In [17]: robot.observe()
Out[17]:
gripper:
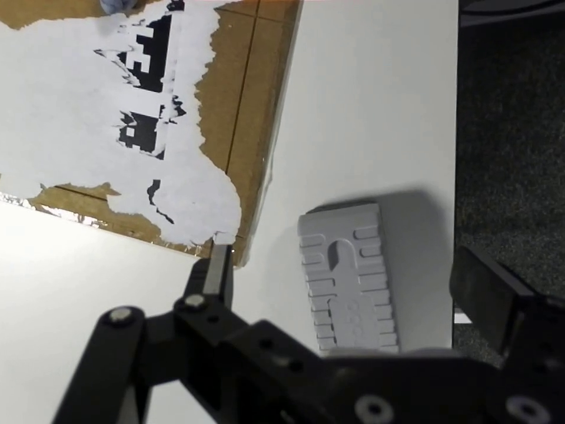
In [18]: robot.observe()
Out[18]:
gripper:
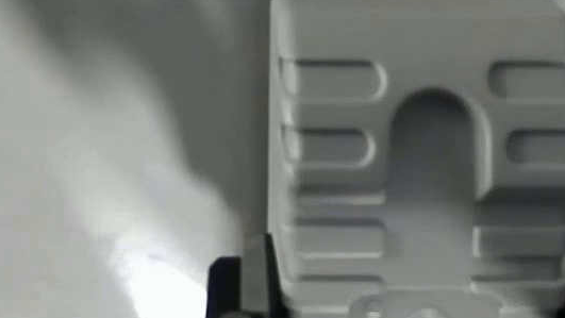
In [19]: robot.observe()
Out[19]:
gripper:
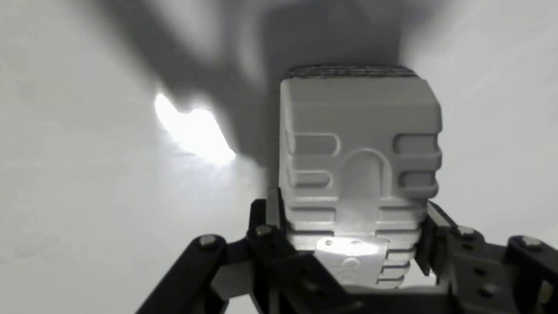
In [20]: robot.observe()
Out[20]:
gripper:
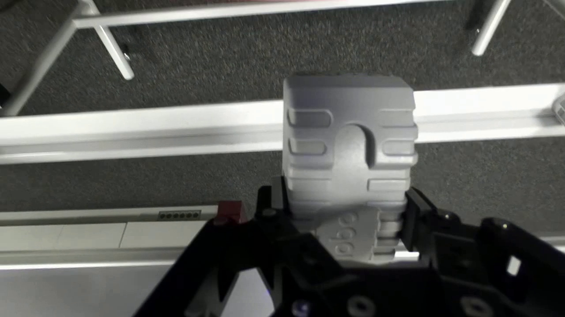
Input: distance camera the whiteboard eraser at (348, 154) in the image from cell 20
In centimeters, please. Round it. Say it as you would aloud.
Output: Fourteen centimetres
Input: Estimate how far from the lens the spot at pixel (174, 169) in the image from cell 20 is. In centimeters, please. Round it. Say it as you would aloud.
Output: One hundred eighty-five centimetres
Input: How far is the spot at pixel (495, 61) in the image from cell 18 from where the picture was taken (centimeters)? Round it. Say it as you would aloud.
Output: Fourteen centimetres
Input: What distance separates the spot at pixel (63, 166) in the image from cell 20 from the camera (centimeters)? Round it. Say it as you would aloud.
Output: One hundred eighty-five centimetres
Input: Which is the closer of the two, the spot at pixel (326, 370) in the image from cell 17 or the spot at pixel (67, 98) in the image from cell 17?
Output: The spot at pixel (326, 370) in the image from cell 17
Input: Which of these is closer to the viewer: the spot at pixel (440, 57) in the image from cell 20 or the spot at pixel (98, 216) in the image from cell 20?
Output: The spot at pixel (440, 57) in the image from cell 20
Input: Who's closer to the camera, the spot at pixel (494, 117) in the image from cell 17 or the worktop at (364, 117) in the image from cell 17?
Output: The worktop at (364, 117) in the image from cell 17
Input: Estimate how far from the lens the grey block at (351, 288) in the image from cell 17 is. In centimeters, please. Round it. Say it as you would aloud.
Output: Twenty-six centimetres
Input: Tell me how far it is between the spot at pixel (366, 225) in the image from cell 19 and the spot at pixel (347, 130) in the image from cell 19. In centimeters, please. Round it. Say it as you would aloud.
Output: Four centimetres
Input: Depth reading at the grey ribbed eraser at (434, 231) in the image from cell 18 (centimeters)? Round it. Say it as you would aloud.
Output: Fourteen centimetres
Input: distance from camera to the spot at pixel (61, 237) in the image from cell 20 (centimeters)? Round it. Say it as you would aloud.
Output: Two hundred fourteen centimetres
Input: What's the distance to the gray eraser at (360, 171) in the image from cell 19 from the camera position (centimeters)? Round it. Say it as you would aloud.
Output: Fourteen centimetres
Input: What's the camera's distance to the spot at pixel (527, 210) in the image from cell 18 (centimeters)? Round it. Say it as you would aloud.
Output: Fourteen centimetres
